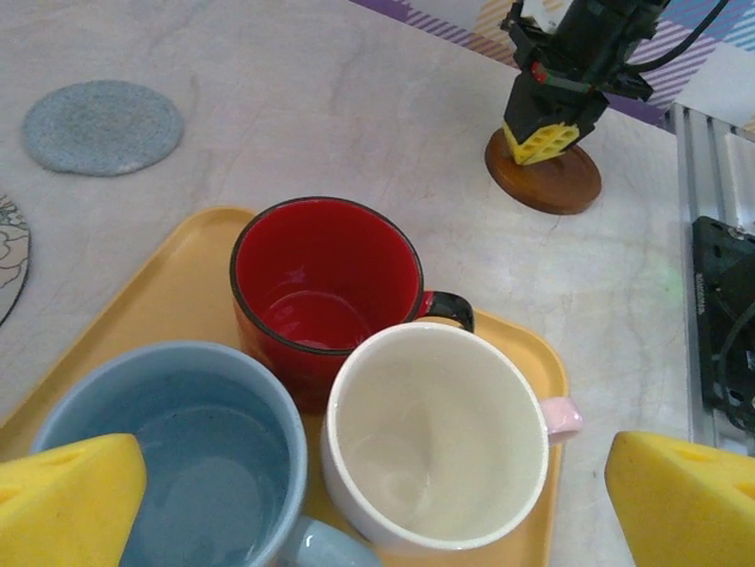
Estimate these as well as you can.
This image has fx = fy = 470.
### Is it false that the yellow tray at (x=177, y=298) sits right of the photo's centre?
yes

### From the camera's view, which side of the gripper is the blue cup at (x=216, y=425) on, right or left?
left

